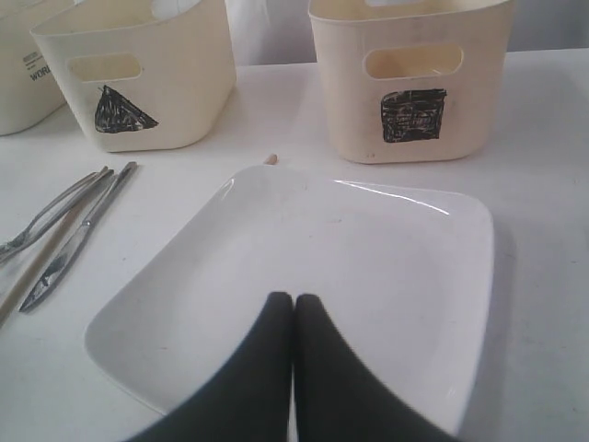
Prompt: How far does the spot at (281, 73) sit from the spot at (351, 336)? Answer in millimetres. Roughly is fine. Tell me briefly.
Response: Best guess: 498 millimeters.

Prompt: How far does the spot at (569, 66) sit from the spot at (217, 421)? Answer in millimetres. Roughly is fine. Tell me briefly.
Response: Best guess: 631 millimeters.

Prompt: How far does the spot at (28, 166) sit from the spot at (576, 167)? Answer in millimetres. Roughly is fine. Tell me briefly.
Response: Best guess: 595 millimeters.

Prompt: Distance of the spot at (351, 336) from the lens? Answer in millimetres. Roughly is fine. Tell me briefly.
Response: Roughly 289 millimeters from the viewpoint.

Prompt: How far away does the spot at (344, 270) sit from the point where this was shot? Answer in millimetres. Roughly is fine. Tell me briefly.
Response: 336 millimeters from the camera.

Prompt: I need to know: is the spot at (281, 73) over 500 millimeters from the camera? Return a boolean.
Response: true

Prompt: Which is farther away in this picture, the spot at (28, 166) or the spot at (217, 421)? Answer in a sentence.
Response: The spot at (28, 166) sits farther back.

